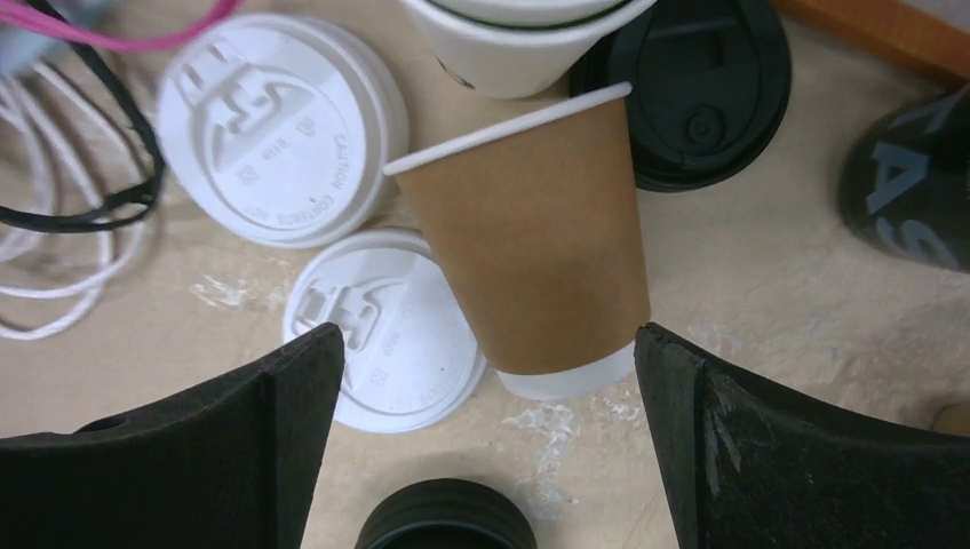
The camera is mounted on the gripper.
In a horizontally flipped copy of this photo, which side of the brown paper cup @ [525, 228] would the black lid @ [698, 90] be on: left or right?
left

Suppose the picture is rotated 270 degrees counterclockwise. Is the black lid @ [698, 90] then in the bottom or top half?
bottom

